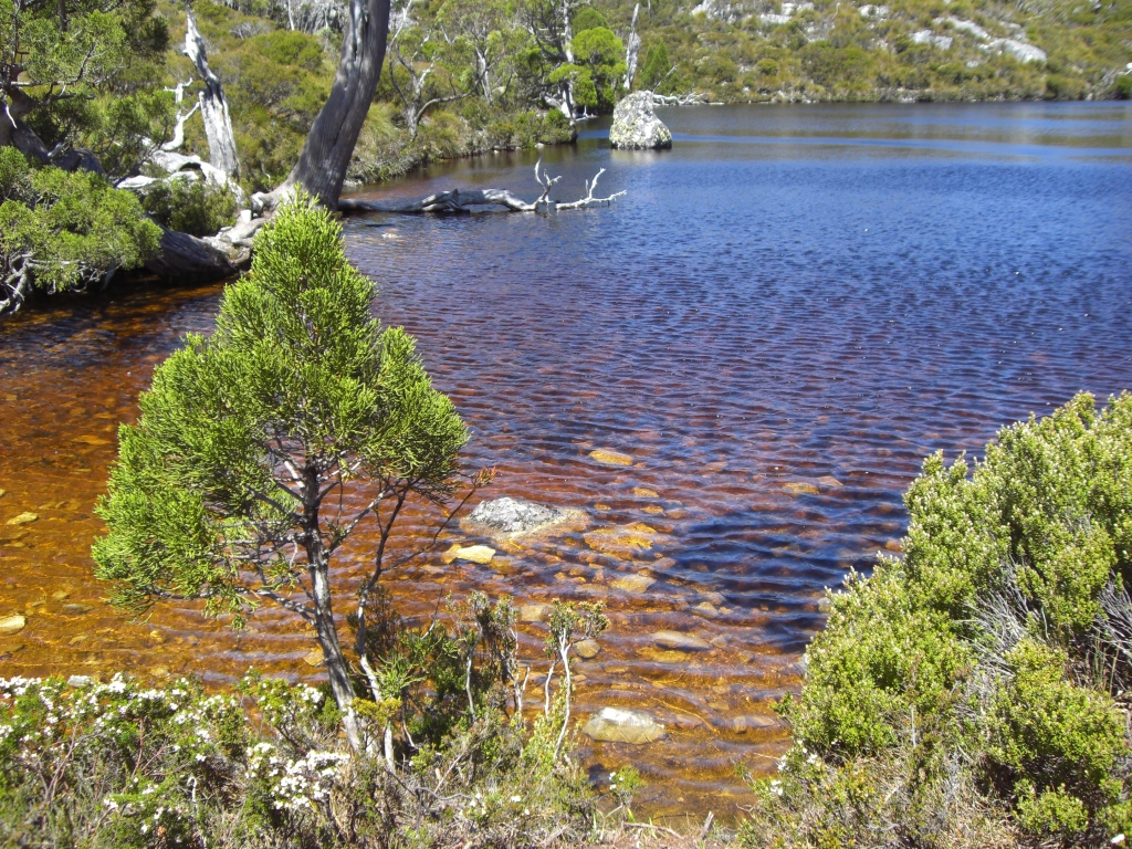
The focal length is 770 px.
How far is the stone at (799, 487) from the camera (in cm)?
858.6
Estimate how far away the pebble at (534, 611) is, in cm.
640.6
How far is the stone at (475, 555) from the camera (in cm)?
731.6
